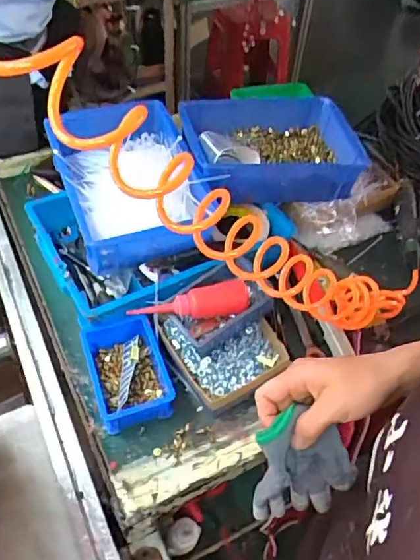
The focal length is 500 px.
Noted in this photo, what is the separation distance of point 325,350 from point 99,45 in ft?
5.93

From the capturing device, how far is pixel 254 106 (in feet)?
3.07

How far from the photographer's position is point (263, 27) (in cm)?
193.0

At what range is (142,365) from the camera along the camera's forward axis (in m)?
0.71

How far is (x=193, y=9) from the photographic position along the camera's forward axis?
176.9 cm

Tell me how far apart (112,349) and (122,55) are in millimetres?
1646

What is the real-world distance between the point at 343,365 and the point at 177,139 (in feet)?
1.75

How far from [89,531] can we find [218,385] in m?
0.24

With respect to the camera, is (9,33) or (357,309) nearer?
(357,309)

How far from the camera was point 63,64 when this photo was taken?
354 mm

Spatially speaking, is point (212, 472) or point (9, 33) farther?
point (9, 33)

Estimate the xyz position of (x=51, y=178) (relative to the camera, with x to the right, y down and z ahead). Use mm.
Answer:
(-309, -199, 977)

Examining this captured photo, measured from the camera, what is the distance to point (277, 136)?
95.0 cm

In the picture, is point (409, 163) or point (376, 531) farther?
point (409, 163)

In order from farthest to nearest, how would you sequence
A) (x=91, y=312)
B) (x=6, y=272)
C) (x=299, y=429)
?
(x=6, y=272) > (x=91, y=312) > (x=299, y=429)

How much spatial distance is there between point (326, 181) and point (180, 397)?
430 millimetres

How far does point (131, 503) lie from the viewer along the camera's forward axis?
603 mm

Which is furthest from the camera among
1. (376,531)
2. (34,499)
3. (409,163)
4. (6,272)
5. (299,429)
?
(409,163)

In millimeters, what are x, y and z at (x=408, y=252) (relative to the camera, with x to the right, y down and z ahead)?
(338, -47, 859)

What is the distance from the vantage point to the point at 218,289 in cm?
72.0

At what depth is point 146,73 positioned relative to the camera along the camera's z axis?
186.4 cm

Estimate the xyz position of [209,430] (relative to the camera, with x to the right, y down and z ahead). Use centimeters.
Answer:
(-0.1, 20.4, 67.4)

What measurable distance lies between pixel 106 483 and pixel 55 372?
20.1 centimetres
